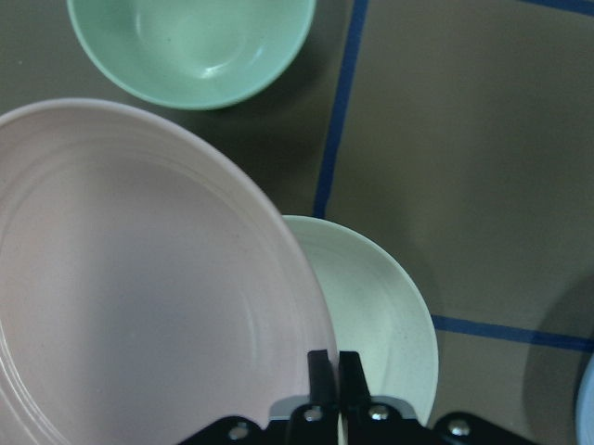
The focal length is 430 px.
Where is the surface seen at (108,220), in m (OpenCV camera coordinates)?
(-0.080, -0.001, 0.179)

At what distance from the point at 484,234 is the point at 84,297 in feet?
0.830

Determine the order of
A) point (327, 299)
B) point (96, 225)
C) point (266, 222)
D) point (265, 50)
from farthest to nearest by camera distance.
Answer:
point (327, 299) > point (265, 50) > point (96, 225) > point (266, 222)

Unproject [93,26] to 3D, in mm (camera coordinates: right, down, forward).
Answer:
(-125, -118, 258)

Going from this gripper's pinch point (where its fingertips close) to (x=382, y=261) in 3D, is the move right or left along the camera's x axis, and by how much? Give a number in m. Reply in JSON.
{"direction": "right", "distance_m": 0.041}

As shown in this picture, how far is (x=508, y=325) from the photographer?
306 millimetres

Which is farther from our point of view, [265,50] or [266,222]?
[265,50]

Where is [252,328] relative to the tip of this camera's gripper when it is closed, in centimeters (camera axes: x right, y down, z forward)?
(-3.2, -1.4, 1.8)

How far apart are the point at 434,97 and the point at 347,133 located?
66mm

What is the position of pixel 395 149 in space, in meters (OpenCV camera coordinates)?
(0.066, -0.050, 0.298)

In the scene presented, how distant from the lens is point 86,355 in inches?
8.01

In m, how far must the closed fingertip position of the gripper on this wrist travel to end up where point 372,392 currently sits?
0.147

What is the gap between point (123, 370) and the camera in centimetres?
20.2

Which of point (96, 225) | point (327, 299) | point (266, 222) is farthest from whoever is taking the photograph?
point (327, 299)

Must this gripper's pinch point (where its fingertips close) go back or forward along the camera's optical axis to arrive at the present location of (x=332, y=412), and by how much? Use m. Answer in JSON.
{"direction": "back", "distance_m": 0.042}

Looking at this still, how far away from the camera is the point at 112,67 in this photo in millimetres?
251

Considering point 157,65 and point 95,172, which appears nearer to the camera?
point 95,172

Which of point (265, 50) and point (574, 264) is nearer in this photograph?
point (265, 50)

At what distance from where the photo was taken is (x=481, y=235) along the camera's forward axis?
0.303m

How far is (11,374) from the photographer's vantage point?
20.3cm

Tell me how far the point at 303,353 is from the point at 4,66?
0.276 metres

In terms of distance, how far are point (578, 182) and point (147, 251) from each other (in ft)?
0.964

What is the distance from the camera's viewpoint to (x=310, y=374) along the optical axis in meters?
0.142

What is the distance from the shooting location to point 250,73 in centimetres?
27.1

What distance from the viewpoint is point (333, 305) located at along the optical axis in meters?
0.292

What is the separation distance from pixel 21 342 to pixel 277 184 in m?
0.170
